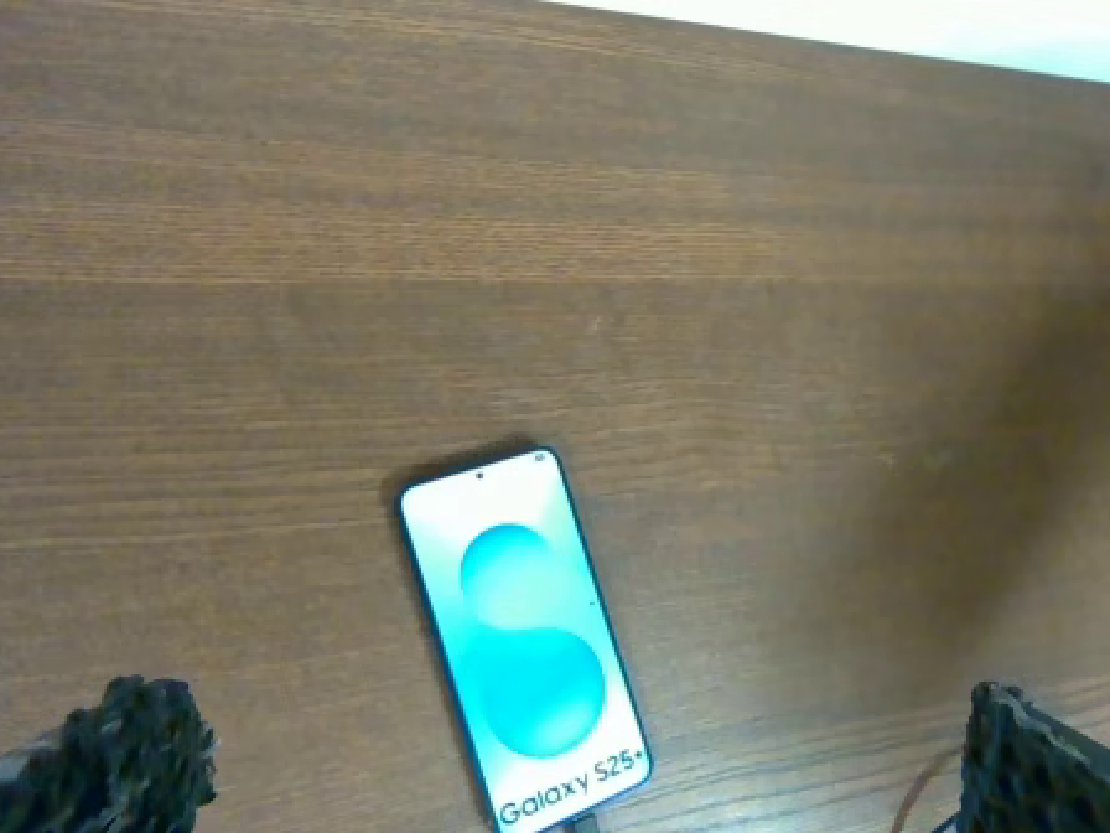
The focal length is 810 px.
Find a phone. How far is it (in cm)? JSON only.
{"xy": [511, 593], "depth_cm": 35.0}
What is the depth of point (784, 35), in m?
0.463
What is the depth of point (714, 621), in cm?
39.5
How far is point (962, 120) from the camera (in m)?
0.510
